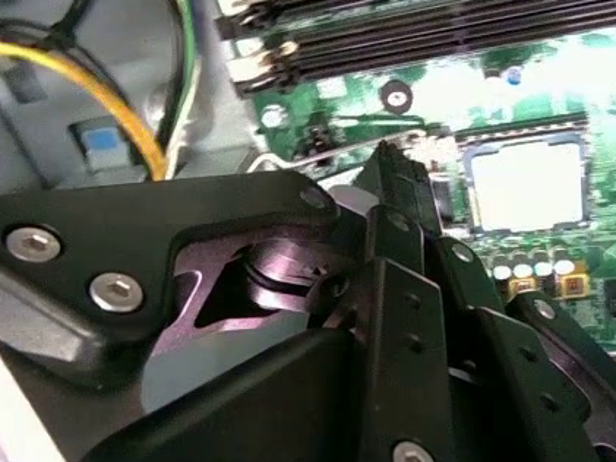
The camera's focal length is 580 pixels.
The small flat square silver-topped cpu at <527, 183> is how far from the camera?
Answer:
Roughly 18.9 cm
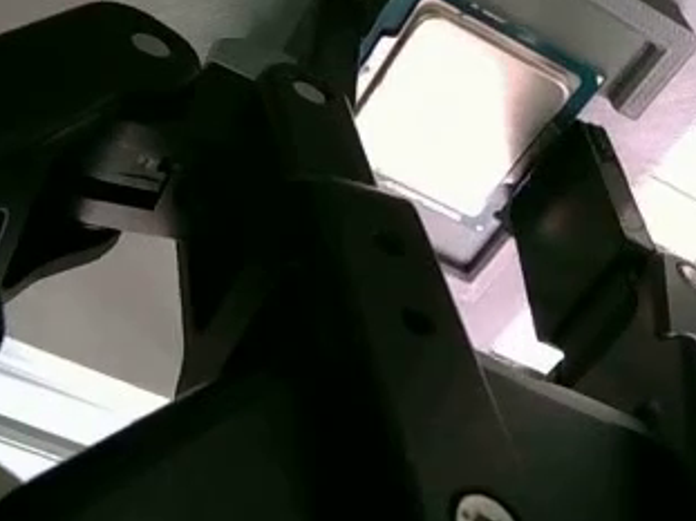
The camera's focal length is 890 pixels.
Pixel <168, 229> is how far from the camera?
Answer:
Roughly 11.8 cm
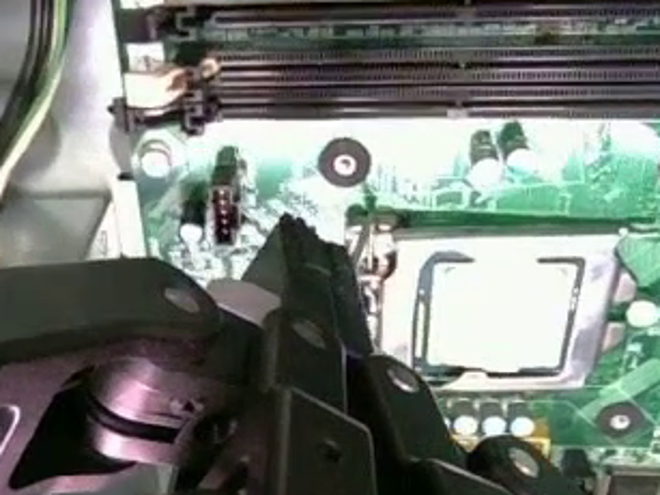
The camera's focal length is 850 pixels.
Pixel <11, 227> is how far from the camera?
Answer:
Roughly 20.1 cm
